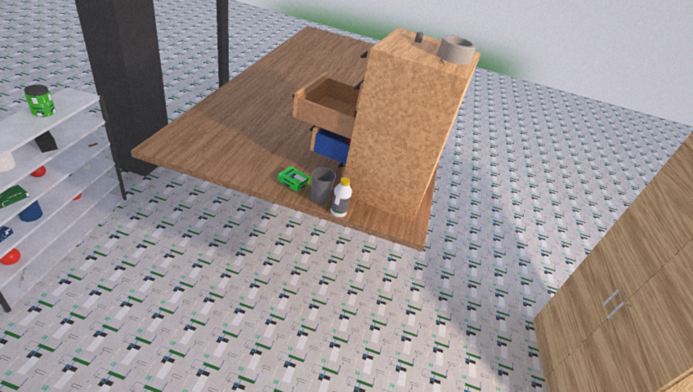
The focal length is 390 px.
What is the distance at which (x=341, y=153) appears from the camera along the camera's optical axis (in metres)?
1.330

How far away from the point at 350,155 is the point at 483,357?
1.324 metres

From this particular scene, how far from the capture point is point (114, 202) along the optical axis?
2.288 m

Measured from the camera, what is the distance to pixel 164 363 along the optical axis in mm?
1659

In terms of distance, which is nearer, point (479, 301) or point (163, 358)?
point (163, 358)

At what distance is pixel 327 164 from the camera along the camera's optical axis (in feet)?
4.996

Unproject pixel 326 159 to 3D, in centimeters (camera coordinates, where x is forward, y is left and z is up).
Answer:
(154.7, 7.9, 14.3)

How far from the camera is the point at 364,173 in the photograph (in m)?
1.317

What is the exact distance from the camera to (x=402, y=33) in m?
1.240

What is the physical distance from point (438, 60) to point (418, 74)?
8.8cm

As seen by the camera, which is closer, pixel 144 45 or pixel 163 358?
pixel 163 358

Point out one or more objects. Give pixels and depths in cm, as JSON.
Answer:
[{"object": "bottle", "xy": [341, 198], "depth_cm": 125.2}, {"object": "box", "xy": [293, 178], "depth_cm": 137.3}, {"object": "cup", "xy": [321, 187], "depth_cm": 127.2}]

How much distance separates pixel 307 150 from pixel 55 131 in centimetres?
125.5

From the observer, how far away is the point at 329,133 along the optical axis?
144.4 cm

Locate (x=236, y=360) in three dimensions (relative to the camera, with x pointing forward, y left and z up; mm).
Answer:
(1723, 482, -723)

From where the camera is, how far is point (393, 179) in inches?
50.57

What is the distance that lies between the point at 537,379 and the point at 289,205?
5.028 ft

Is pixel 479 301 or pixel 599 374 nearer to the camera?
pixel 599 374
